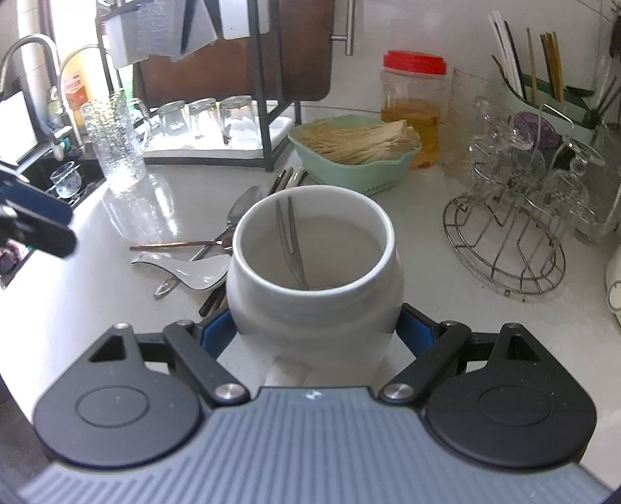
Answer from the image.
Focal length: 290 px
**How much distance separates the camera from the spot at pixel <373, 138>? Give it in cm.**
The range from the camera to the spot at pixel <373, 138> is 29.4 cm.

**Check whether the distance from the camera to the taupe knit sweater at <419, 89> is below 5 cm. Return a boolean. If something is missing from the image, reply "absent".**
absent

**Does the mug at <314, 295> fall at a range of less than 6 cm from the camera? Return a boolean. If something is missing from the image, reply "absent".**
false

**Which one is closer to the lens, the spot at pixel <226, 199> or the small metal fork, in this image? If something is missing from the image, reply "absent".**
The nearer to the camera, of the spot at pixel <226, 199> and the small metal fork, is the small metal fork.

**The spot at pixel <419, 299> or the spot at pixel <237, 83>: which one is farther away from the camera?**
Measured from the camera, the farther of the spot at pixel <419, 299> and the spot at pixel <237, 83> is the spot at pixel <237, 83>.

